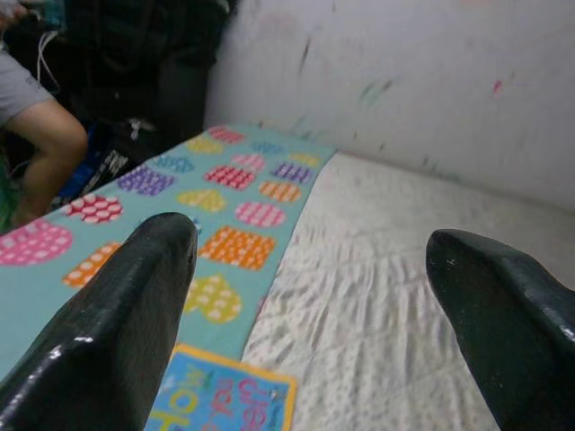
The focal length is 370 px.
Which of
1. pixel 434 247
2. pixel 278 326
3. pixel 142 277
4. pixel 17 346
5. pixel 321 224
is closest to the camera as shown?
pixel 142 277

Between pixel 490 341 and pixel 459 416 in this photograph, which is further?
pixel 459 416

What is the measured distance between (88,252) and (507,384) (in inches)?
27.94

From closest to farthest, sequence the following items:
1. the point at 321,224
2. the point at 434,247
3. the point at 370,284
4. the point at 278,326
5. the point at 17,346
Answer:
the point at 434,247
the point at 17,346
the point at 278,326
the point at 370,284
the point at 321,224

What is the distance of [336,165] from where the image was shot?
4.432ft

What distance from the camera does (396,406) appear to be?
0.493 m

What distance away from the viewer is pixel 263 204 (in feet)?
3.147

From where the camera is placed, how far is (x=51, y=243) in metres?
0.652

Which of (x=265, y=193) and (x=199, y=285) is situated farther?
(x=265, y=193)

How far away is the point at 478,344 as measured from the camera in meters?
0.079

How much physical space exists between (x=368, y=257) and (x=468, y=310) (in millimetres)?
756

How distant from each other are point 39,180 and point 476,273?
4.172 feet

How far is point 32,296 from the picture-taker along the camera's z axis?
21.19 inches

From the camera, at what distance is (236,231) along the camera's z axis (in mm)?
817

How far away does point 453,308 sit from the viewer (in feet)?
0.299

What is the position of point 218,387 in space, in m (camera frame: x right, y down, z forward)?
(-0.093, 0.215, 0.461)

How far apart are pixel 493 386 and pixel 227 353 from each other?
19.19 inches

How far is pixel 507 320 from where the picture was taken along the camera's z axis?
0.069 m

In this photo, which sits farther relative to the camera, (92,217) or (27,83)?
(27,83)

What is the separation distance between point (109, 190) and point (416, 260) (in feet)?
2.423

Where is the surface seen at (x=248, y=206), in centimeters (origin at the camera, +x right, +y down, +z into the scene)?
(-11.1, -2.9, 93.3)

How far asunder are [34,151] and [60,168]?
0.263 feet

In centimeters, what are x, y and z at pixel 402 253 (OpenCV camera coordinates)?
(26.4, 8.6, 87.0)
